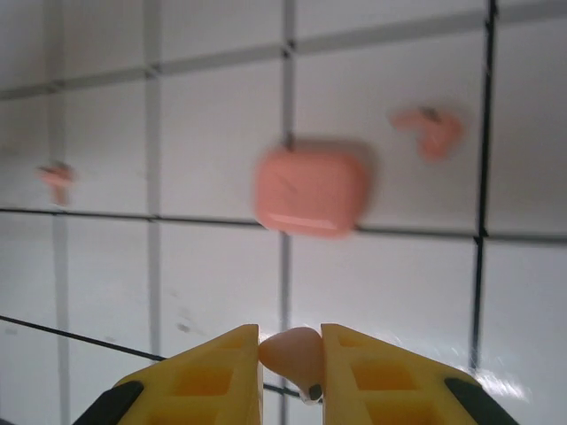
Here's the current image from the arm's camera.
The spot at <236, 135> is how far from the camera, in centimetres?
About 21.3 centimeters
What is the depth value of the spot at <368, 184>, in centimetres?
About 18.2 centimeters
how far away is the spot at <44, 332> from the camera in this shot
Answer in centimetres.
About 29.8 centimeters
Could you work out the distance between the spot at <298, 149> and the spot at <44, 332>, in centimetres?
About 27.4 centimeters
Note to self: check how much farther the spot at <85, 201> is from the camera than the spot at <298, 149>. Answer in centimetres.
About 7.1 centimeters
